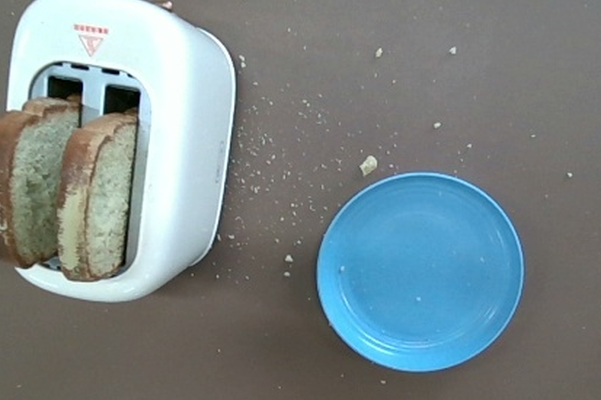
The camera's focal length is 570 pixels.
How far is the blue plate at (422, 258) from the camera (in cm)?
54.5
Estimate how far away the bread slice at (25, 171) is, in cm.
36.7
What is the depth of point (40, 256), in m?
0.376
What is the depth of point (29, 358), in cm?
61.3
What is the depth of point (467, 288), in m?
0.561
